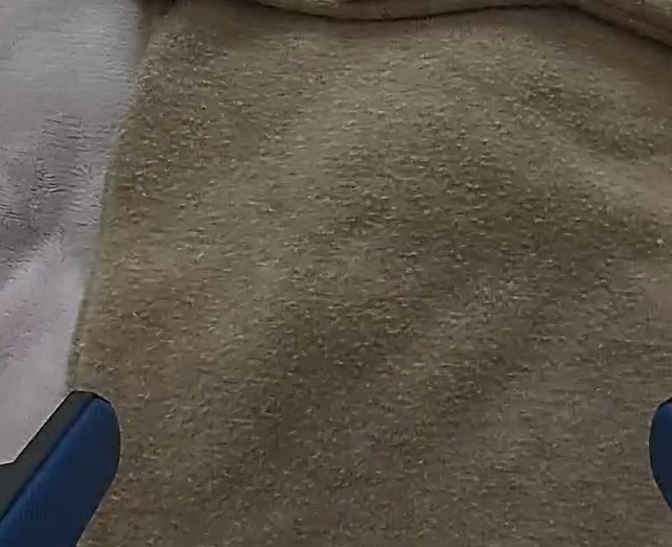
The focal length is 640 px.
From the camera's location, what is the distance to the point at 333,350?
19.2 centimetres

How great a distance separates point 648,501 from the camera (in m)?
0.178

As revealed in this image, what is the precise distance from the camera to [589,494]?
0.181 m

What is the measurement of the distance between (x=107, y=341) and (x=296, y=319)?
62 mm

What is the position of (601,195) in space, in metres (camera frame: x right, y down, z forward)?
(0.086, -0.024, 0.194)

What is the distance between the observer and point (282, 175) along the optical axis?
20.2 centimetres

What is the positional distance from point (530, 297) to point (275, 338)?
0.079 m

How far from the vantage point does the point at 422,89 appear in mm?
203

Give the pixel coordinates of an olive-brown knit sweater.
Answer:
(483, 252)

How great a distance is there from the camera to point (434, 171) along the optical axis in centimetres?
19.6

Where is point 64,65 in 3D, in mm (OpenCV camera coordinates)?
(-102, -74, 214)

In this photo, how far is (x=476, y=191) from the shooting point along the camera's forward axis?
0.196m

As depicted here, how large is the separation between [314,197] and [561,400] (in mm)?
100

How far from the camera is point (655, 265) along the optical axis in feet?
0.627
